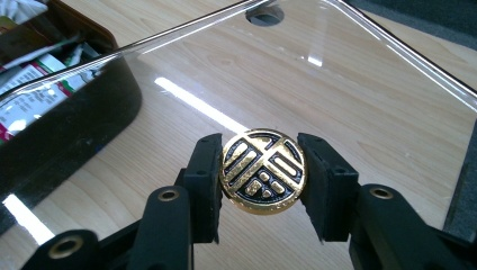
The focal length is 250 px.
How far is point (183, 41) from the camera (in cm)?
28.9
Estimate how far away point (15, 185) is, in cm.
16.9
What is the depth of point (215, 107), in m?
0.24
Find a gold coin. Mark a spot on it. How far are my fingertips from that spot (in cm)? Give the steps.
Where the fingertips would meet: at (257, 149), depth ≈ 11.2 cm
Gold coin: at (262, 173), depth ≈ 8.7 cm
Forward = object depth - fingertip depth = 8.7 - 11.2 = -2.5 cm
Right of the fingertips ≈ 0.0 cm
Down from the fingertips ≈ 0.7 cm
Straight-line distance = sqrt(forward^2 + right^2 + down^2) = sqrt((-2.5)^2 + 0.0^2 + 0.7^2) = 2.6 cm
